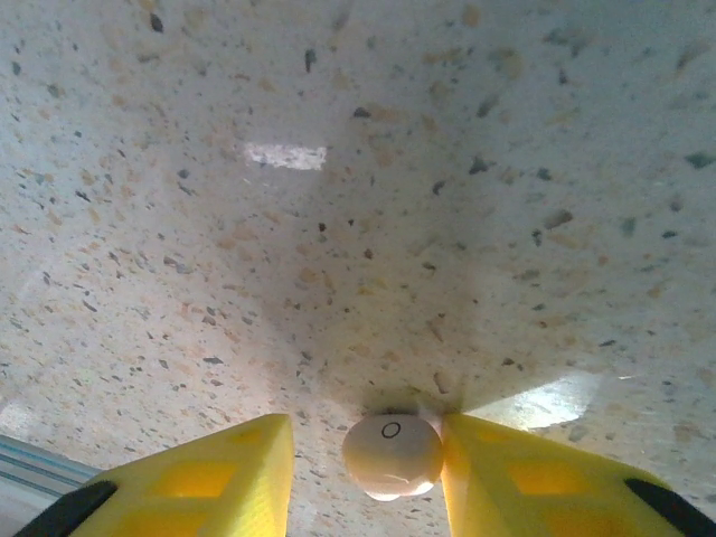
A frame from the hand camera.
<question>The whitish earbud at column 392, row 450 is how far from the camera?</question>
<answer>around 84 millimetres</answer>
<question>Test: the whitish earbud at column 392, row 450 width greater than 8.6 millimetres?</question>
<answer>yep</answer>
